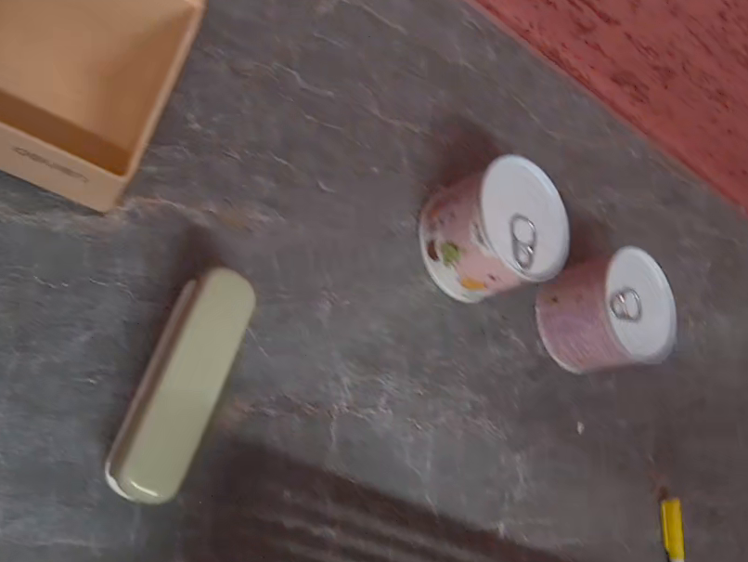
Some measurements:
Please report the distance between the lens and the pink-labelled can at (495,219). 37.7cm
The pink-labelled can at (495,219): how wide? 9.6cm
